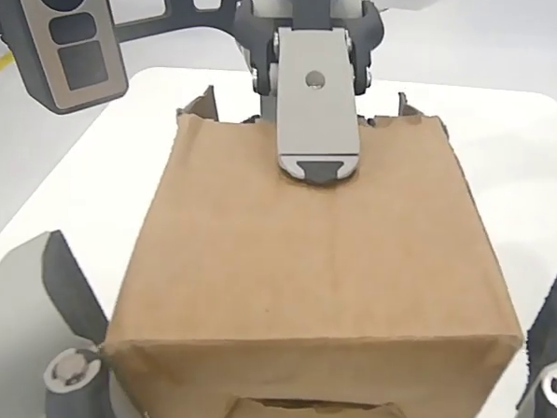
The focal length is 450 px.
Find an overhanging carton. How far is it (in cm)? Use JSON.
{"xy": [290, 327], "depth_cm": 8.5}
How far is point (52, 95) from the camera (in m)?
0.167
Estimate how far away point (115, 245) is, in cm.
41.4
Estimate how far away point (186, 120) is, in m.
0.128
